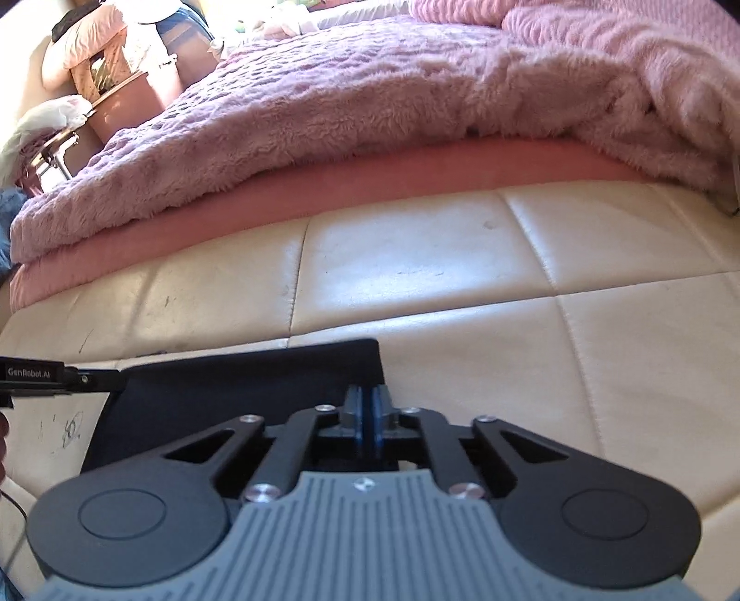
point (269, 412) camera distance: 7.2 in
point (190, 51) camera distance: 58.0 in
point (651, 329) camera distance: 7.1 in
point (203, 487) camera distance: 2.1 in
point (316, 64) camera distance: 25.5 in
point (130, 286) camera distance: 14.4 in
